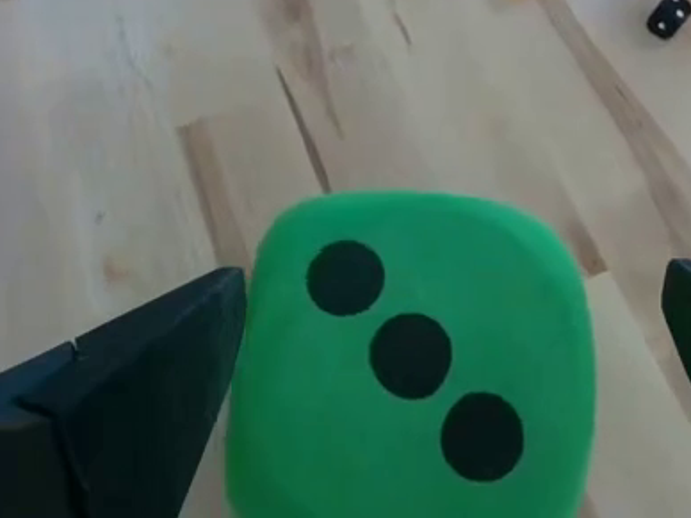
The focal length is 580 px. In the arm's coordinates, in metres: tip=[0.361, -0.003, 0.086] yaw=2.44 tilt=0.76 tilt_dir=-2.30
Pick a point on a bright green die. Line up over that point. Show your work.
Bright green die: pixel (414, 385)
Going straight down, the gripper lands at: (460, 316)
Error right in the picture ≈ -0.010 m
Error up in the picture ≈ -0.014 m
Picture right, in the arm's axes = (cos(yaw), sin(yaw)) = (cos(2.44), sin(2.44)) = (-0.764, 0.645)
Picture up, in the arm's axes = (-sin(yaw), cos(yaw)) = (-0.645, -0.764)
Move = error right * picture right + error up * picture up = -0.010 * (-0.764, 0.645) + (-0.014) * (-0.645, -0.764) = (0.017, 0.004) m
New position = tip + move = (0.361, -0.003) + (0.017, 0.004) = (0.378, 0.001) m
Length of the move = sqrt(0.017^2 + 0.004^2) = 0.017 m
Lined up before the move (within 0.02 m)? 0.017 < 0.02, so yes
